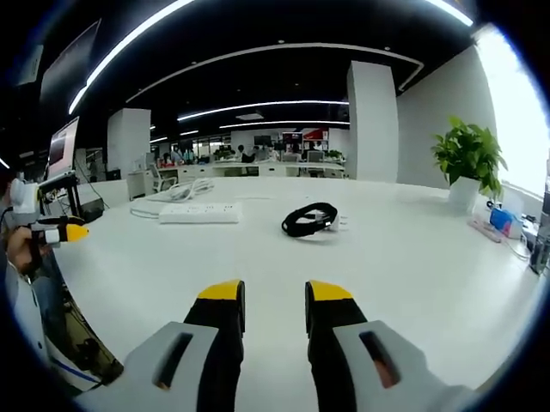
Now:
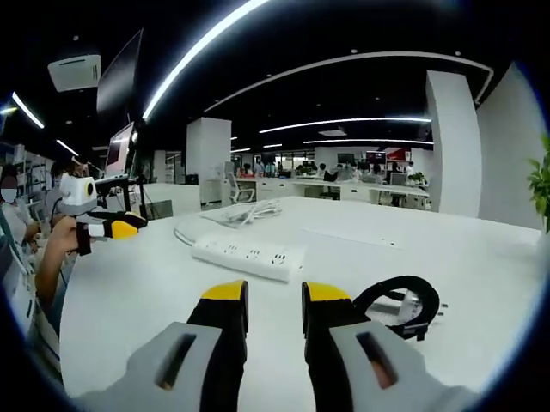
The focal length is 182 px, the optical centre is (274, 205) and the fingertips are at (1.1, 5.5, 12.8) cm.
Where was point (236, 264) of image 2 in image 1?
[200, 218]
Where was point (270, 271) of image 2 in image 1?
[226, 216]
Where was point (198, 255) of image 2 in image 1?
[166, 220]
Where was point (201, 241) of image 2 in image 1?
[164, 210]
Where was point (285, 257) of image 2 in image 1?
[233, 207]
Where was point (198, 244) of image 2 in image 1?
[163, 212]
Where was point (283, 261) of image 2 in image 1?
[232, 209]
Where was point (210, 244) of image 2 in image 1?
[173, 209]
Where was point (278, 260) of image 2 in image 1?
[228, 209]
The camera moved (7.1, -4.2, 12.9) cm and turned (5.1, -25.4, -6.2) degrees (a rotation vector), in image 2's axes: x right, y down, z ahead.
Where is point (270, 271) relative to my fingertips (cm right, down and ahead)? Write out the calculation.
Same point in image 1: (226, 216)
Lens distortion: too large to triangulate
Depth ≈ 26.2 cm
Right of the camera ≈ -0.7 cm
Down from the camera ≈ 10.0 cm
Offset = (right, down, depth) − fingertips = (-0.7, 10.0, 26.2) − (1.1, 5.5, 12.8) = (-1.8, 4.5, 13.4) cm
Between the fingers? no
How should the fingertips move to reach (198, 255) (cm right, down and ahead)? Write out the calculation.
Same point in image 1: (166, 220)
Lens distortion: too large to triangulate
Depth ≈ 31.9 cm
Right of the camera ≈ -14.6 cm
Down from the camera ≈ 9.6 cm
Offset = (right, down, depth) − fingertips = (-14.6, 9.6, 31.9) − (1.1, 5.5, 12.8) = (-15.7, 4.1, 19.1) cm
Between the fingers? no
